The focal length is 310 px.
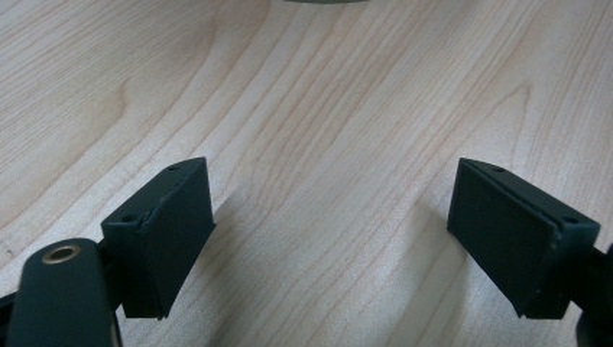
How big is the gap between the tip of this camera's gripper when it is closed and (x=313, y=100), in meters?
0.034

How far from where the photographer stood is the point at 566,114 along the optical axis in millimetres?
122

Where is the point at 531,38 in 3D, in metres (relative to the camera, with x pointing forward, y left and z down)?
(0.140, -0.101, -0.061)

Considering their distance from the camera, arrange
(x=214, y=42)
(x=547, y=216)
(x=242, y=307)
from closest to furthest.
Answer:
(x=547, y=216) → (x=242, y=307) → (x=214, y=42)

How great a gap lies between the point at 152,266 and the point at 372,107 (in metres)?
0.094

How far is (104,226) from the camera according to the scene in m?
0.061

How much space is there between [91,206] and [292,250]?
0.070 meters

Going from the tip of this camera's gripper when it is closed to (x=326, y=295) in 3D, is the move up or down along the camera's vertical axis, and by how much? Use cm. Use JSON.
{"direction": "down", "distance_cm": 3.4}

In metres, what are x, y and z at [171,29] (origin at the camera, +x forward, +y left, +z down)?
(0.141, 0.061, -0.065)

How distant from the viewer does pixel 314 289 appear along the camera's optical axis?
94 millimetres

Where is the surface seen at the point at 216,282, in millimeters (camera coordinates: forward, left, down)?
(94, 27, 33)

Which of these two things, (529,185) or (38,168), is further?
(38,168)

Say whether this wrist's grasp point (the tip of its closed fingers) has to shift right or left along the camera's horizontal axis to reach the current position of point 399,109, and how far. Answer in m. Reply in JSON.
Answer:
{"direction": "right", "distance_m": 0.027}

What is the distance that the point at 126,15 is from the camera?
14.5 cm

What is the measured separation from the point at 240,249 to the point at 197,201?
2.4 cm

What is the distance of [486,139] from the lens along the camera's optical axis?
0.117 m

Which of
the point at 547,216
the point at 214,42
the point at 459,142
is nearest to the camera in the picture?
the point at 547,216

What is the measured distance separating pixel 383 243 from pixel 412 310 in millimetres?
21

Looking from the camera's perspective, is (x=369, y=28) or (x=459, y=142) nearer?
(x=459, y=142)

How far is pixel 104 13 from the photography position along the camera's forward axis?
0.146m

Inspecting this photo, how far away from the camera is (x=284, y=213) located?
4.10 inches

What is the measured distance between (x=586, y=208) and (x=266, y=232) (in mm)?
107

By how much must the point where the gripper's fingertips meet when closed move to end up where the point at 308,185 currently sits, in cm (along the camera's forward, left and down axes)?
(-0.3, 0.9, 0.2)

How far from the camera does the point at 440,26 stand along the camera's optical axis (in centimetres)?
14.3

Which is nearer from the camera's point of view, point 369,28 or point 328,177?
point 328,177

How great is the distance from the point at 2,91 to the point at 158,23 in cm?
6.7

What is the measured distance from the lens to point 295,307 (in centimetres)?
9.1
